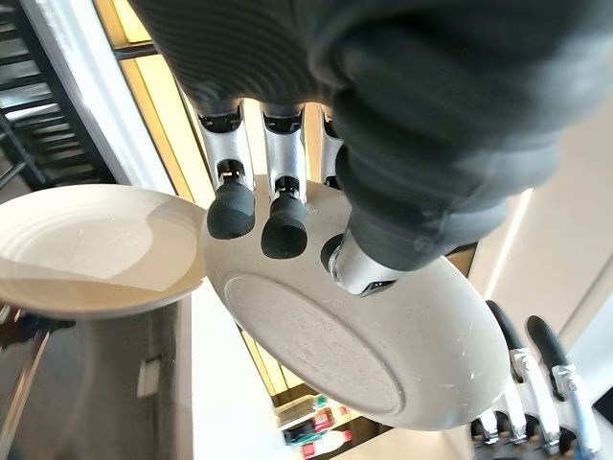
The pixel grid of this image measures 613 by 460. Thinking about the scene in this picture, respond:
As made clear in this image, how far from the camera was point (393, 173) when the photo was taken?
2.40 inches

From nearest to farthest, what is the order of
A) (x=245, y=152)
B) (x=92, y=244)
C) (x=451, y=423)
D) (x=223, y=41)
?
(x=223, y=41) < (x=245, y=152) < (x=451, y=423) < (x=92, y=244)

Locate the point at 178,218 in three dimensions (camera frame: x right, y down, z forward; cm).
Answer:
(-16.1, -3.6, 35.7)

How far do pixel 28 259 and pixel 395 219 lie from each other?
0.338 meters

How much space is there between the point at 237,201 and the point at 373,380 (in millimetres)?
142

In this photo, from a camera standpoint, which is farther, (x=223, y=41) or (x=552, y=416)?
(x=552, y=416)

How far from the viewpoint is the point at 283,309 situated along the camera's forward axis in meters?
0.190

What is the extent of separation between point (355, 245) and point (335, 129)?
0.040m

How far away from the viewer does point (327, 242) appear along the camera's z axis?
13.2 cm

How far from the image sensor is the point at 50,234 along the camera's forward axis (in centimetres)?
29.5

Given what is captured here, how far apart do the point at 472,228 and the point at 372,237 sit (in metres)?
0.024

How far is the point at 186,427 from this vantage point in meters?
0.318

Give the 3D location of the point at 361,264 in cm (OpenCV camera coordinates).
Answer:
(1.6, 0.5, 9.7)

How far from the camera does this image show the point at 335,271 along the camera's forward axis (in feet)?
0.397

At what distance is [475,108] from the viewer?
0.152 feet

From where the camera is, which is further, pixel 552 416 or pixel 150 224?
pixel 150 224

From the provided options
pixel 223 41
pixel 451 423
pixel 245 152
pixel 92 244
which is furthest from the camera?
pixel 92 244

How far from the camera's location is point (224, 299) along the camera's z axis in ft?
0.756

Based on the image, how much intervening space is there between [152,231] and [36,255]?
0.327 ft

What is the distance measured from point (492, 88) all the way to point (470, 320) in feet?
0.370

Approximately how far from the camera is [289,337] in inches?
8.64

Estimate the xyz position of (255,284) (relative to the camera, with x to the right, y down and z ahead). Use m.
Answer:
(-0.037, 0.023, 0.187)

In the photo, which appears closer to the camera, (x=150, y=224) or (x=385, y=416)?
(x=385, y=416)
